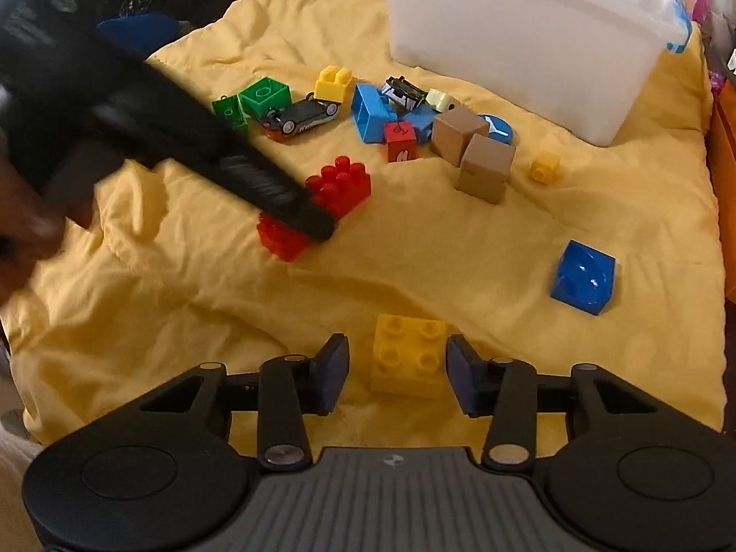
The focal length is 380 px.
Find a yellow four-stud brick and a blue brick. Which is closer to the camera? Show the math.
Yellow four-stud brick: at (408, 355), depth ≈ 15.6 cm
Blue brick: at (583, 276), depth ≈ 19.0 cm
Depths: 15.6 < 19.0
Answer: yellow four-stud brick
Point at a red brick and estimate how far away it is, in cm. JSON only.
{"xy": [342, 183], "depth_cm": 20.4}
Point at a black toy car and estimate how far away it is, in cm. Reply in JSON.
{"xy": [301, 117], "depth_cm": 25.6}
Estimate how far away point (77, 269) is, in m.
0.180
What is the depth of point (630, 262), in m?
0.211
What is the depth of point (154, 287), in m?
0.179
